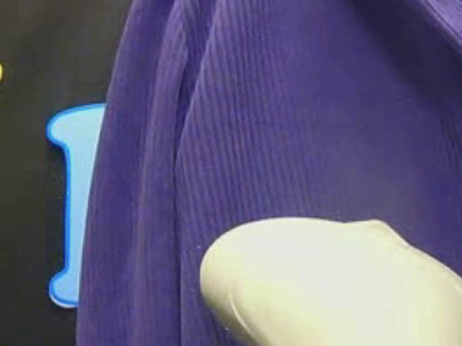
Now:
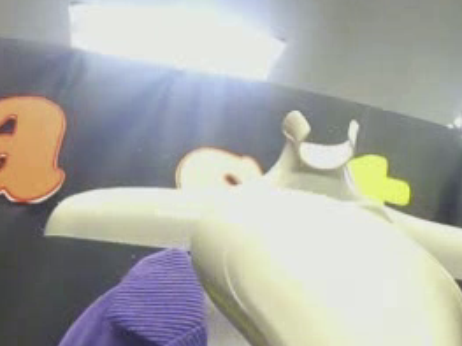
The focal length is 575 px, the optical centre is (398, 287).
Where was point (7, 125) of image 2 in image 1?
out of view
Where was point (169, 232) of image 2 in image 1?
out of view
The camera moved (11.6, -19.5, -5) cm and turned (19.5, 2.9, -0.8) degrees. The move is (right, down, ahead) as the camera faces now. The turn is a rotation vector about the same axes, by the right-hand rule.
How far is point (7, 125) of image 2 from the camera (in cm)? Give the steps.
Same point in image 1: out of view, so can't triangulate
Estimated depth ≈ 82.2 cm
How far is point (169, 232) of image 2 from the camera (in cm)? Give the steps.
Same point in image 1: out of view, so can't triangulate
Estimated depth ≈ 37.7 cm
